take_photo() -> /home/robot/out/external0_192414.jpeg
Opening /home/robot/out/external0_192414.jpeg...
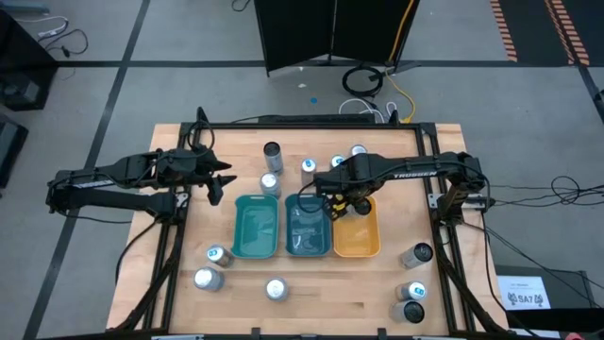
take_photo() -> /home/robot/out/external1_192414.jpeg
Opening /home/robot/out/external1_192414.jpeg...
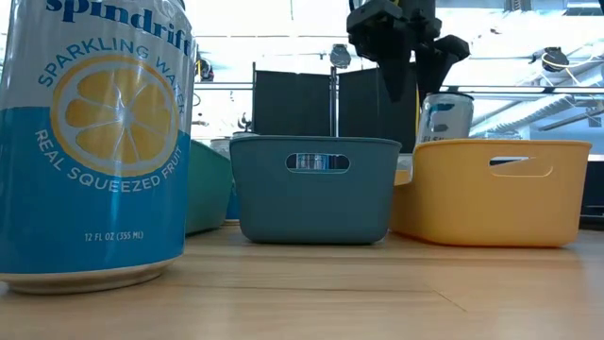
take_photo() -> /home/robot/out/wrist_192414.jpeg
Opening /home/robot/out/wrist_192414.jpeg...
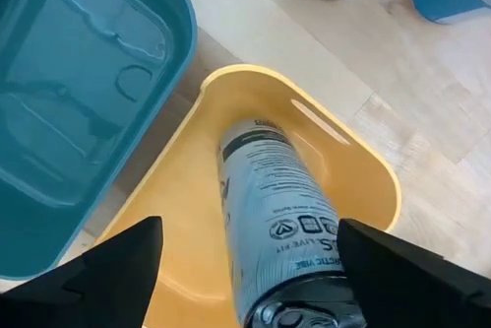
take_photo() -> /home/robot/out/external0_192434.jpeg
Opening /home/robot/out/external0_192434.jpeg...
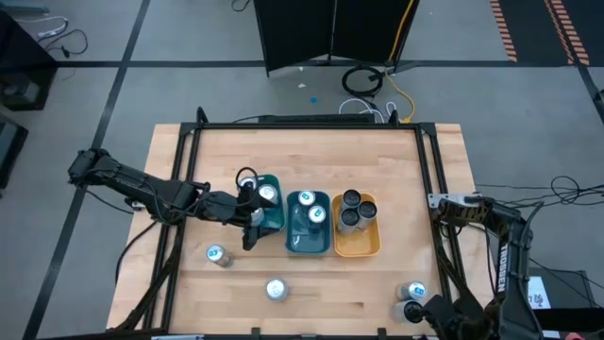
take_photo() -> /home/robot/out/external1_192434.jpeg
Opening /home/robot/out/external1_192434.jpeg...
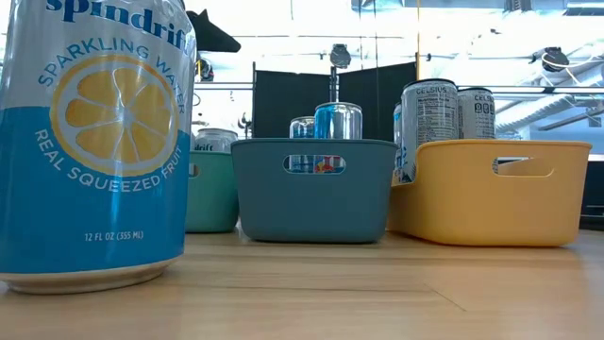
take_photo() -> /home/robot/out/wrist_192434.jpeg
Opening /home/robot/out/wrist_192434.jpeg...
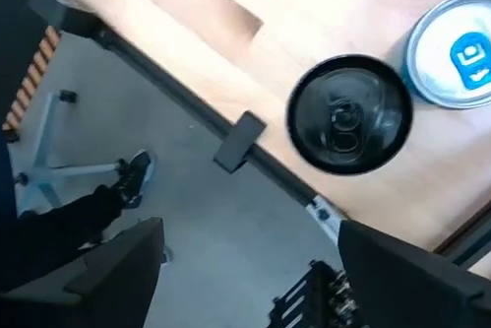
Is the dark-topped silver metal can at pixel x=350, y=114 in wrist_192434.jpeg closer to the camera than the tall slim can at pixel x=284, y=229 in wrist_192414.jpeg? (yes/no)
no
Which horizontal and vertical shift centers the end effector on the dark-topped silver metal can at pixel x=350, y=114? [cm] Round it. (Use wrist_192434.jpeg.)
right by 5, up by 3
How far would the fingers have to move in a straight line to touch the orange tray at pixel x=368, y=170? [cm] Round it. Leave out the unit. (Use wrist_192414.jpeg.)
12
